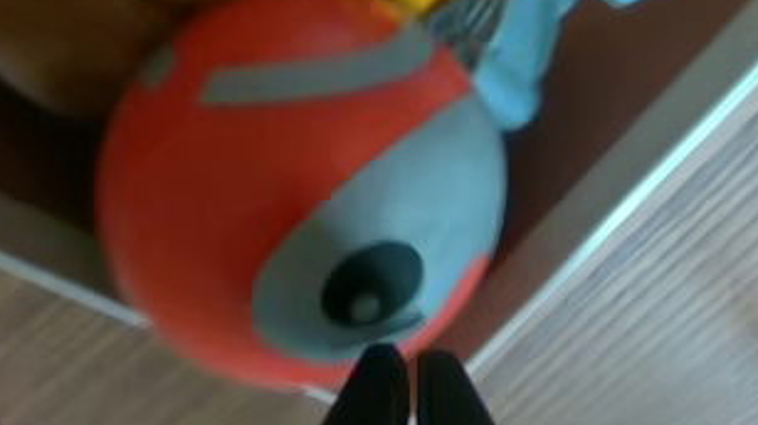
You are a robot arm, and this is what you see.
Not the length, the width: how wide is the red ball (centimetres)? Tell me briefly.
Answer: Probably around 5.7 centimeters.
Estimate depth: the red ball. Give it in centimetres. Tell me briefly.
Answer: Maybe 10.4 centimeters.
